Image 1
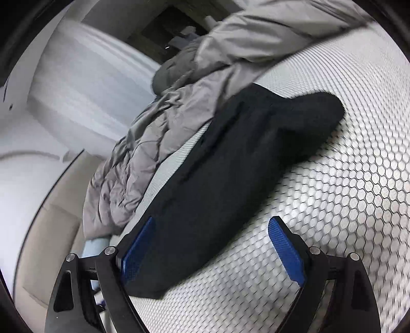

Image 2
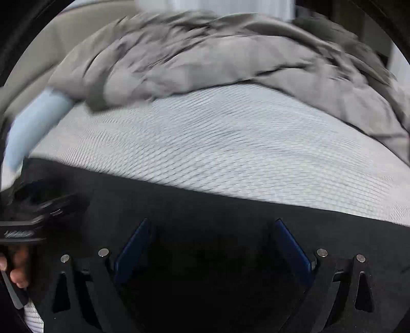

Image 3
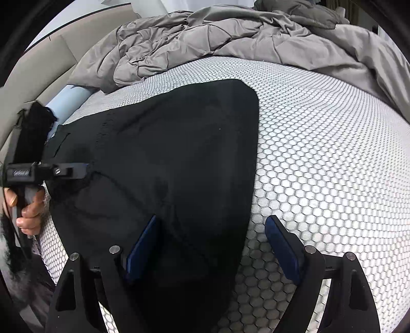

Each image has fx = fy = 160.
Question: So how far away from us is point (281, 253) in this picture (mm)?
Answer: 80 mm

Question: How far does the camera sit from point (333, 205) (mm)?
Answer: 114 mm

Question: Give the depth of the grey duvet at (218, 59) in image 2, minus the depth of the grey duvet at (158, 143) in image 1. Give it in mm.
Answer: -344 mm

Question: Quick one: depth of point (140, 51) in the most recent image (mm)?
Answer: 474 mm

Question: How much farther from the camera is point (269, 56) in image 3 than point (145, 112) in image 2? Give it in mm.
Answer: 67 mm

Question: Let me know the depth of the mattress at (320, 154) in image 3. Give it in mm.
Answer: 149 mm

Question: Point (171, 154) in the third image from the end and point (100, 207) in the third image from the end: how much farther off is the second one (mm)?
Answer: 173 mm

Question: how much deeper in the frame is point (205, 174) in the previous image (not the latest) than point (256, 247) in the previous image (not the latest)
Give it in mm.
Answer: 59 mm

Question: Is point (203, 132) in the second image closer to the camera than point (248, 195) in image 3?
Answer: no

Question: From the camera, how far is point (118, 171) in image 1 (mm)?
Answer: 862 mm

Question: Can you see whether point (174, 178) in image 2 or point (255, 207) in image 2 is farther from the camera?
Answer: point (174, 178) in image 2

